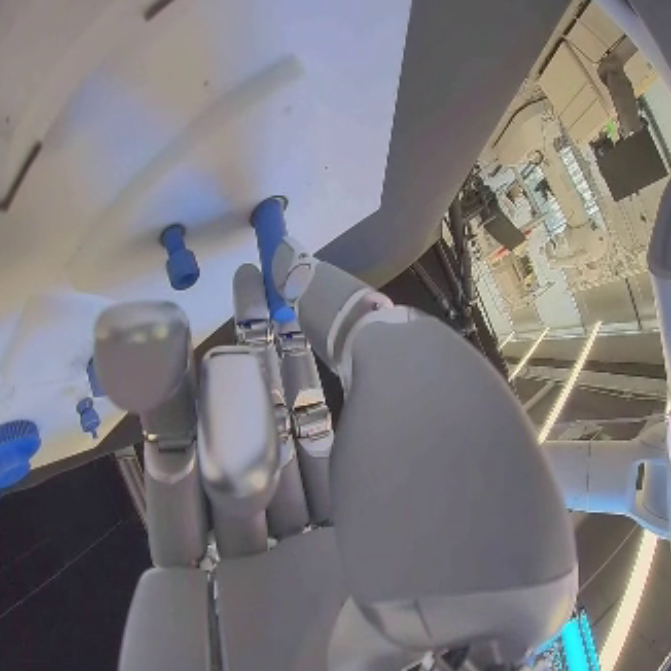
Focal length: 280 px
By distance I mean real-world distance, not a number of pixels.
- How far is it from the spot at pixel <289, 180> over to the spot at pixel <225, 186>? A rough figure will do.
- Approx. 0.04 metres
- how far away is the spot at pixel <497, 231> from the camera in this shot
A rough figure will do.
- Approx. 2.56 metres
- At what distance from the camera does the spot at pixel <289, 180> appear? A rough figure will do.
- Approx. 0.14 metres
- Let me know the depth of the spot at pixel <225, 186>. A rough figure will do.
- Approx. 0.11 metres
